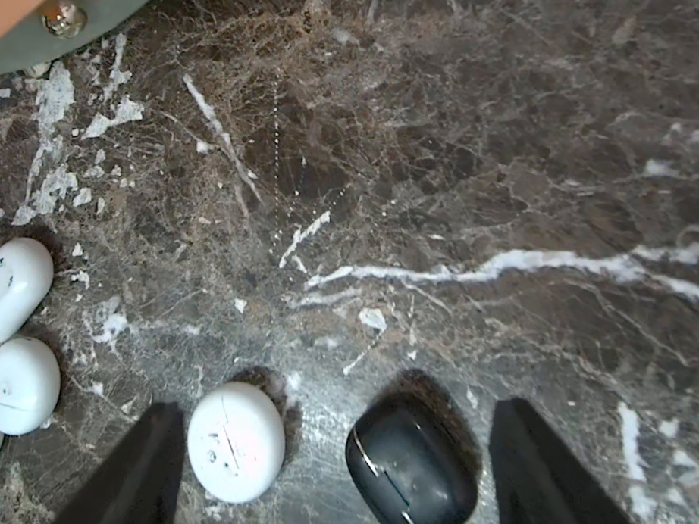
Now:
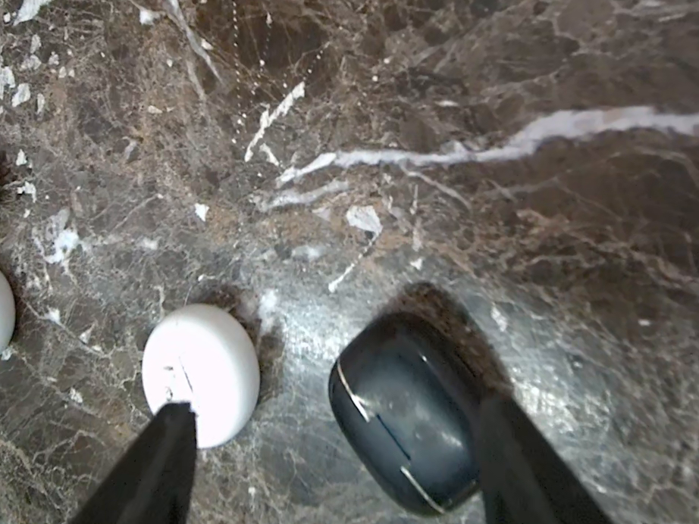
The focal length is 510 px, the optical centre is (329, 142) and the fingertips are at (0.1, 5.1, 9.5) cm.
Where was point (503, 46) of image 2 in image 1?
[476, 200]
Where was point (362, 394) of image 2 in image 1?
[373, 454]
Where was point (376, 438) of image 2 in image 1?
[383, 490]
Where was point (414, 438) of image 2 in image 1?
[412, 489]
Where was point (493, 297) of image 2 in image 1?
[467, 382]
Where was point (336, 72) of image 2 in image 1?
[354, 206]
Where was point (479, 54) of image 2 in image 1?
[459, 204]
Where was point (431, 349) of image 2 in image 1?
[424, 420]
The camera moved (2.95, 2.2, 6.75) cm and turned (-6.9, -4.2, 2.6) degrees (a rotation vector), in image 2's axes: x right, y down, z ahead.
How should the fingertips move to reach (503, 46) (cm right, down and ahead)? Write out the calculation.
Same point in image 1: (476, 200)
Lens distortion: small, but non-square pixels can throw off triangulation
Depth by eye ≈ 16.2 cm
Right of the camera ≈ 5.5 cm
Down from the camera ≈ -2.8 cm
From the fingertips = (right, down, depth) − fingertips = (5.5, -2.8, 16.2) − (0.1, 5.1, 9.5) = (5.4, -7.9, 6.7) cm
Between the fingers? no
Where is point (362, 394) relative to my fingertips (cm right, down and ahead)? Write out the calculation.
Same point in image 1: (373, 454)
Lens distortion: small
Without the rotation = (373, 454) rotated by (6.9, 4.2, -2.6) degrees = (419, 375)
Disparity in x = 419 − 362 = 57 px
Pixels from centre = 419 − 329 = 90 px
Depth = (focal length × move right − pixels from centre × move ahead) / disparity = (510 × 2.95 − 90 × 6.75) / 57 = (1504.5 − 607.5) / 57 = 897 / 57 = 15.7 cm
Right of the camera ≈ 1.0 cm
Down from the camera ≈ 7.2 cm
From the fingertips = (right, down, depth) − fingertips = (1.0, 7.2, 15.7) − (0.1, 5.1, 9.5) = (0.9, 2.1, 6.2) cm
Between the fingers? no
